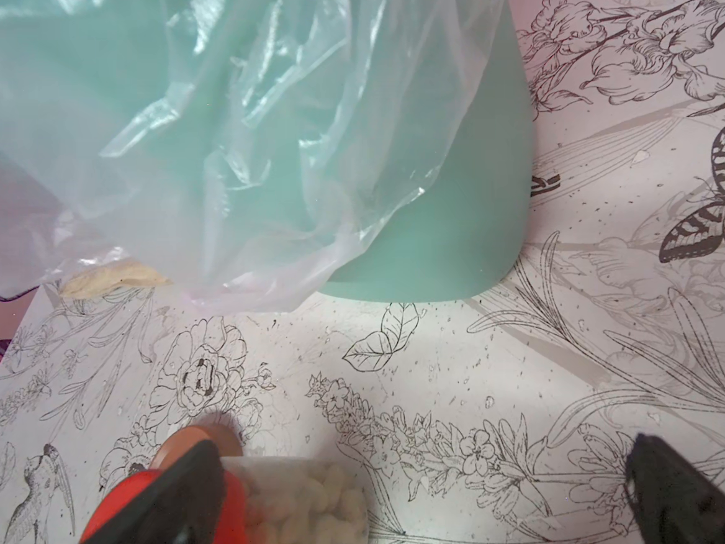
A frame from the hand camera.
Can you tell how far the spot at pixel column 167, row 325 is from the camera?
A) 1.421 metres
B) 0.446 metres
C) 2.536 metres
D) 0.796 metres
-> B
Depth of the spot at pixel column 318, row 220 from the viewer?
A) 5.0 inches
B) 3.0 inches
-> A
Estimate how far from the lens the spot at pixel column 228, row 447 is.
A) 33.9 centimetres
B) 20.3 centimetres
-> A
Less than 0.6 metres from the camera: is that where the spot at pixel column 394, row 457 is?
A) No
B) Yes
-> B
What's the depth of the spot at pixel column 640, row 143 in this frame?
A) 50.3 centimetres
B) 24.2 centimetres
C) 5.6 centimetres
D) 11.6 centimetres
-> B
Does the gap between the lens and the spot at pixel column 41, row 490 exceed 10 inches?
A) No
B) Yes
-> B
